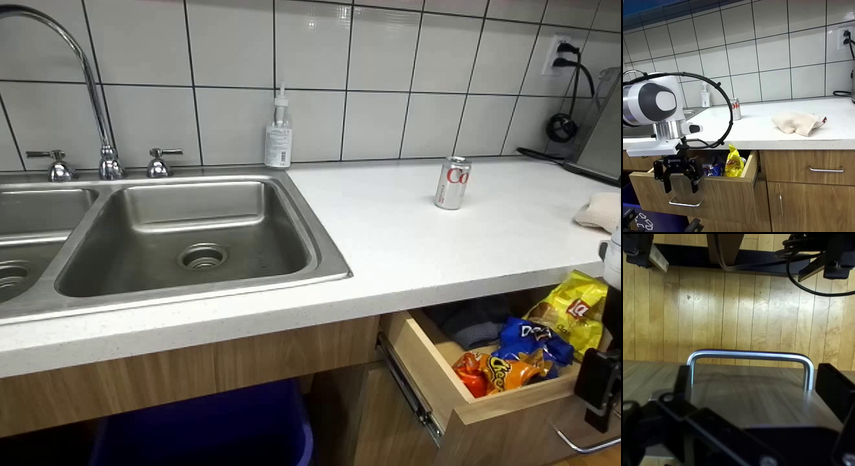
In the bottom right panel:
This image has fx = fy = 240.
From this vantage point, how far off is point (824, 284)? 86.1 cm
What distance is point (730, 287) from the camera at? 85.9 cm
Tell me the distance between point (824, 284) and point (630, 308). 69.8 cm
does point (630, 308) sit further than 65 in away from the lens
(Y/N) N
